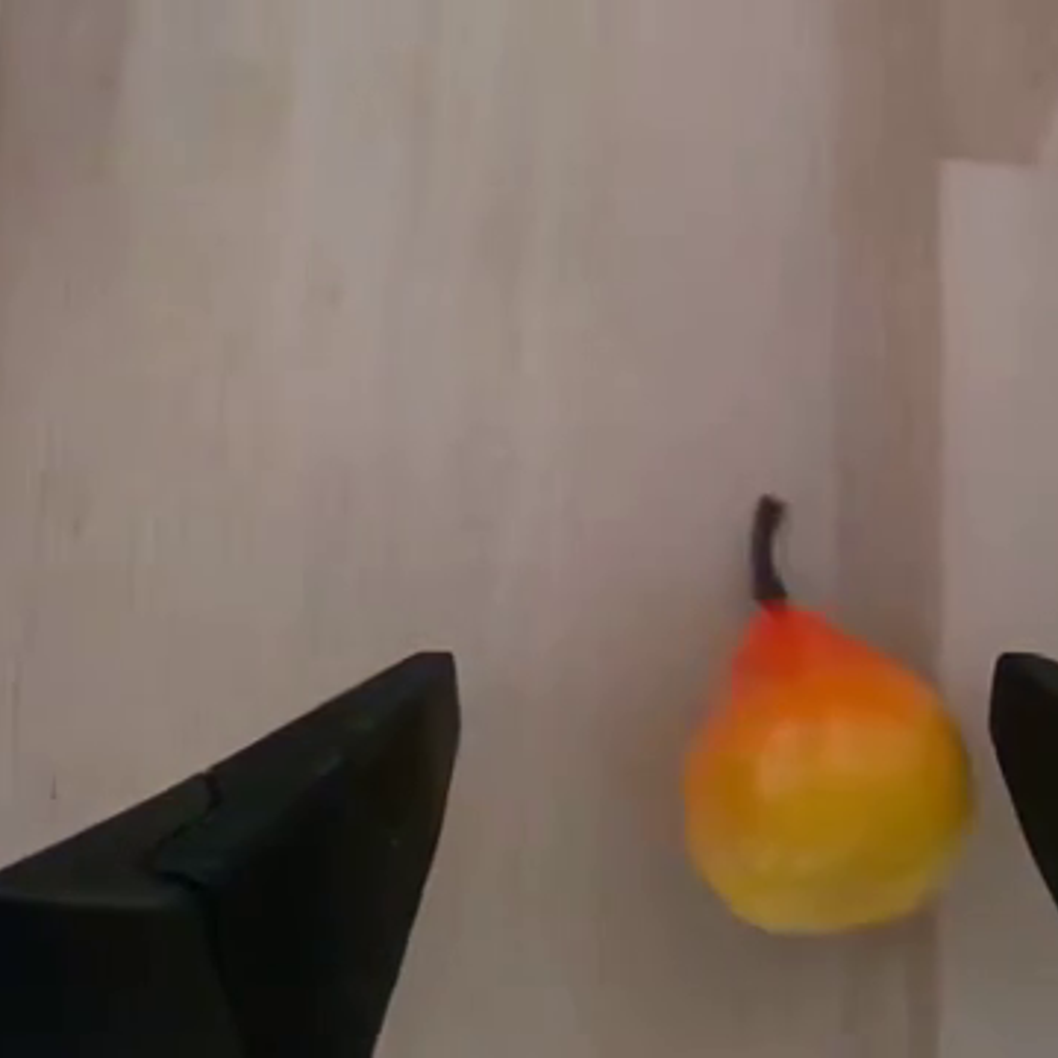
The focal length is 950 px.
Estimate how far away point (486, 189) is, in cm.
13.5
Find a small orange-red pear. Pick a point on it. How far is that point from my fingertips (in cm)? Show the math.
Where the fingertips would meet: pixel (733, 704), depth ≈ 11.0 cm
Small orange-red pear: pixel (824, 780), depth ≈ 9.5 cm
Forward = object depth − fingertip depth = 9.5 − 11.0 = -1.5 cm
Right of the fingertips ≈ 0.8 cm
Down from the fingertips ≈ 0.5 cm
Distance = √(forward² + right² + down²) = √((-1.5)² + 0.8² + 0.5²) = 1.8 cm
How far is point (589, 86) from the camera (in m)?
0.137
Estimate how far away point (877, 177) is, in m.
0.134
